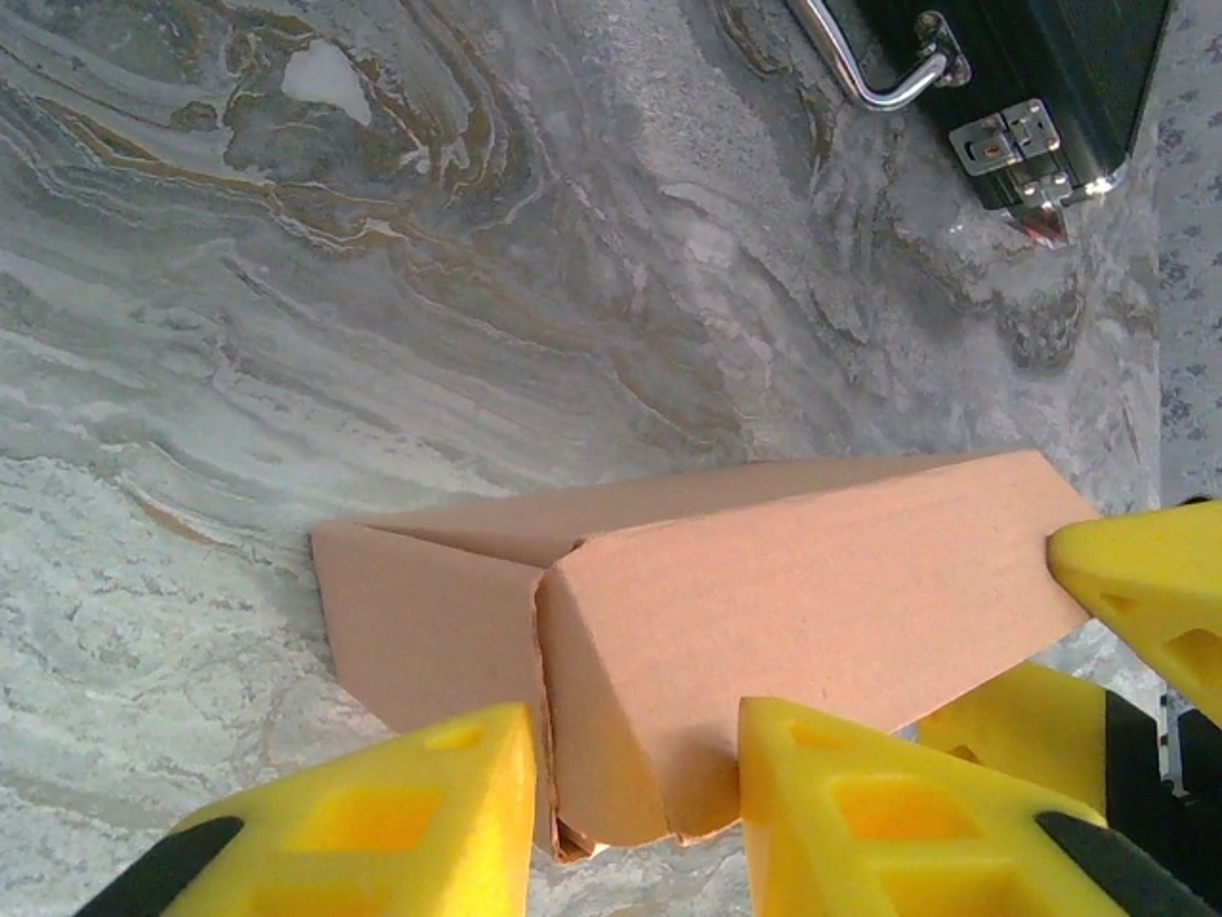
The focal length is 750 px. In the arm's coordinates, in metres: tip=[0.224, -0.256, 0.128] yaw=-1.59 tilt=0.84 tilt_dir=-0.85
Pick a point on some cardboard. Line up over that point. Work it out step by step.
Cardboard: at (860, 591)
Spot straight below the gripper: (630, 741)
Error right in the image: about 0.049 m
Error up in the image: about 0.016 m
Image right, in the arm's axes = (cos(yaw), sin(yaw)) = (cos(-1.59), sin(-1.59)) = (-0.019, -1.000)
Image up, in the arm's axes = (-sin(yaw), cos(yaw)) = (1.000, -0.019)
Move = error right * image right + error up * image up = 0.049 * (-0.019, -1.000) + 0.016 * (1.000, -0.019) = (0.015, -0.049) m
New position = tip + move = (0.224, -0.256) + (0.015, -0.049) = (0.239, -0.305) m
Distance to move = sqrt(0.015^2 + (-0.049)^2) = 0.051 m
Lined up to begin with (within 0.02 m)? 0.051 >= 0.02, so no
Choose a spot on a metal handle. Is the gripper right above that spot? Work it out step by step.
Metal handle: at (854, 85)
Spot straight below the gripper: (630, 741)
Error right in the image: about 0.198 m
Error up in the image: about 0.205 m
Image right, in the arm's axes = (cos(yaw), sin(yaw)) = (cos(-1.59), sin(-1.59)) = (-0.019, -1.000)
Image up, in the arm's axes = (-sin(yaw), cos(yaw)) = (1.000, -0.019)
Move = error right * image right + error up * image up = 0.198 * (-0.019, -1.000) + 0.205 * (1.000, -0.019) = (0.201, -0.202) m
New position = tip + move = (0.224, -0.256) + (0.201, -0.202) = (0.425, -0.458) m
Distance to move = sqrt(0.201^2 + (-0.202)^2) = 0.285 m
Lined up (within 0.02 m)? 0.285 >= 0.02, so no
